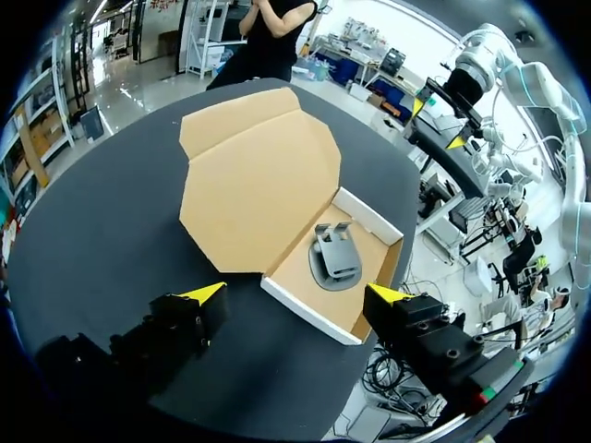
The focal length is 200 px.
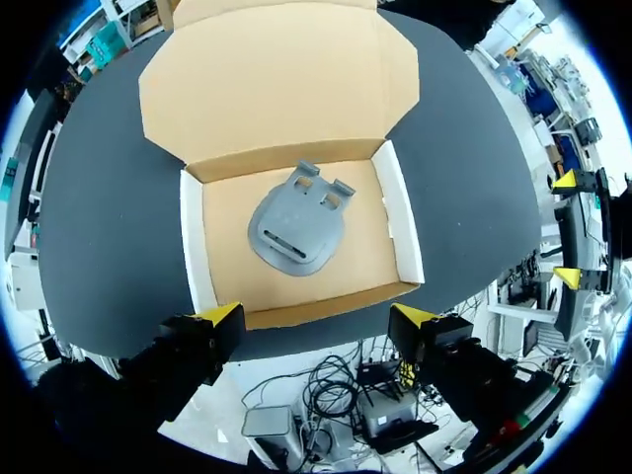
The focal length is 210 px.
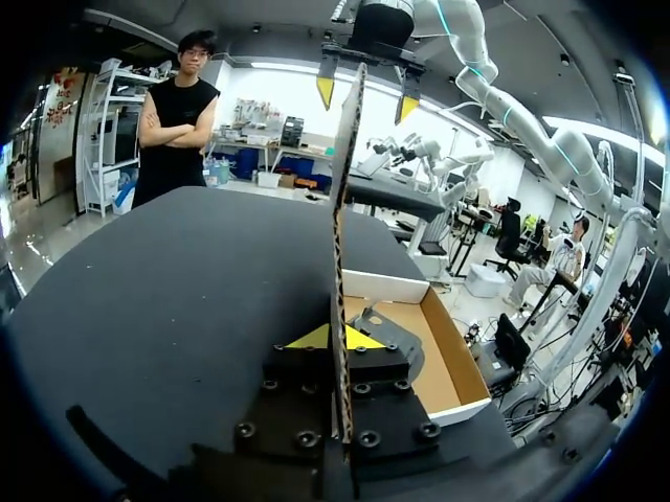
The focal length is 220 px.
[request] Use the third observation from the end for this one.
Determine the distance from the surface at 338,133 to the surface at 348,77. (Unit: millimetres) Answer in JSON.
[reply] {"estimate_mm": 4098}
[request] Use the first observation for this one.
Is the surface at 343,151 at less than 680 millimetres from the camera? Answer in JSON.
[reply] {"estimate": true}
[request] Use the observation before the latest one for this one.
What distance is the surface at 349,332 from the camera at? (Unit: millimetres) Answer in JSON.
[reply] {"estimate_mm": 195}
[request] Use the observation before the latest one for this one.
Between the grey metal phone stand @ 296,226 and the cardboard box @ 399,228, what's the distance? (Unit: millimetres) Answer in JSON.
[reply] {"estimate_mm": 95}
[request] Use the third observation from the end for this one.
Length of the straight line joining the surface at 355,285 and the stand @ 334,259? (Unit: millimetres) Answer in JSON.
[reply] {"estimate_mm": 56}
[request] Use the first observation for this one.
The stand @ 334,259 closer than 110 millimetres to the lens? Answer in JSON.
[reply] {"estimate": false}
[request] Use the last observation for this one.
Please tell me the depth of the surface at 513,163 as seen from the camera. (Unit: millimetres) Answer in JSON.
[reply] {"estimate_mm": 4352}
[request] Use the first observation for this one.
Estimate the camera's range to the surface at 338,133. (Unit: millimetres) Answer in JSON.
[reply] {"estimate_mm": 502}
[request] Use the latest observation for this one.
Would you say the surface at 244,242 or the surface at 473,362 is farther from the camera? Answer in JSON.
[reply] {"estimate": "surface at 244,242"}
